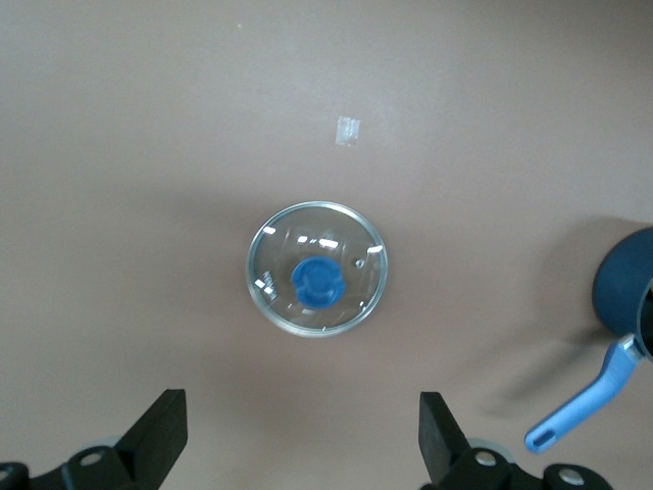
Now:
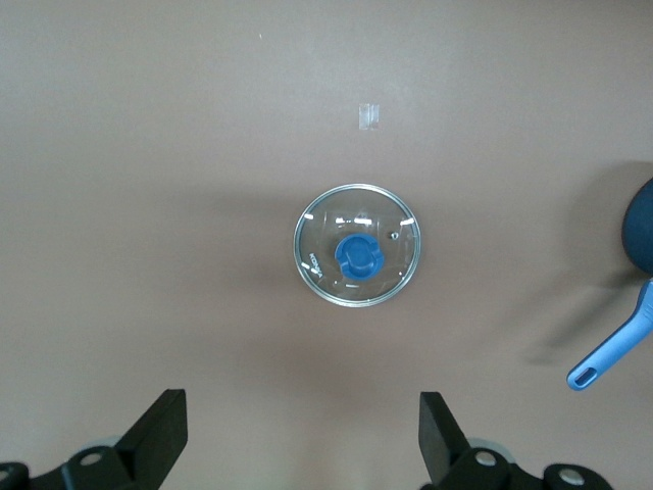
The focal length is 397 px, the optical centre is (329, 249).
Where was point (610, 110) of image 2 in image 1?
[595, 161]
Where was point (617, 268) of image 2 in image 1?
[585, 325]
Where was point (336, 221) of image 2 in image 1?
[298, 239]
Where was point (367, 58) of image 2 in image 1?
[353, 69]
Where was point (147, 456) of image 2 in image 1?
on the gripper
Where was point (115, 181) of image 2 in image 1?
[51, 162]
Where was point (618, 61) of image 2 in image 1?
[607, 113]
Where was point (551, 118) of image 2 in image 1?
[536, 161]
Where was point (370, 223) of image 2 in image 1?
[335, 246]
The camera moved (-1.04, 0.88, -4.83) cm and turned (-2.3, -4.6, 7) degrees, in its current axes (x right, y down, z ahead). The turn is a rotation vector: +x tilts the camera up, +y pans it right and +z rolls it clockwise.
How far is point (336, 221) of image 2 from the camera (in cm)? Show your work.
Same point in image 1: (298, 239)
Lens distortion: small
Corrected for the turn = (298, 239) rotated by (2.3, 4.6, -7) degrees = (328, 225)
Disparity in x = 328 - 336 = -8 px, too small to triangulate
Depth by eye: about 53.0 cm
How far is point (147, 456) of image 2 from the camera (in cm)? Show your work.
Same point in image 1: it moves with the camera, so can't triangulate
Depth by eye: about 11.9 cm
